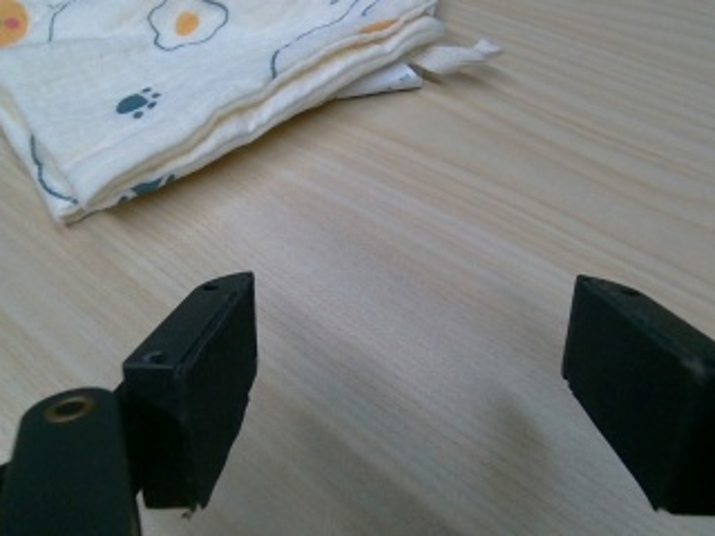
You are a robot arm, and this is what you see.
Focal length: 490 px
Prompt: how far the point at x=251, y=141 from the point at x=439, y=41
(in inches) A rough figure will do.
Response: 3 inches.

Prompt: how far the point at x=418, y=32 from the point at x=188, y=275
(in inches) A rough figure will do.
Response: 5 inches.

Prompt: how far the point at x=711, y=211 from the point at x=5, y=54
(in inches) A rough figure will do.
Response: 9 inches.

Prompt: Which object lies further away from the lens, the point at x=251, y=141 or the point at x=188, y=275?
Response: The point at x=251, y=141.

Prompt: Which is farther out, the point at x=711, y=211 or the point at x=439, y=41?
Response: The point at x=439, y=41.

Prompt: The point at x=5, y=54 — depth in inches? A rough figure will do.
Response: 7 inches.

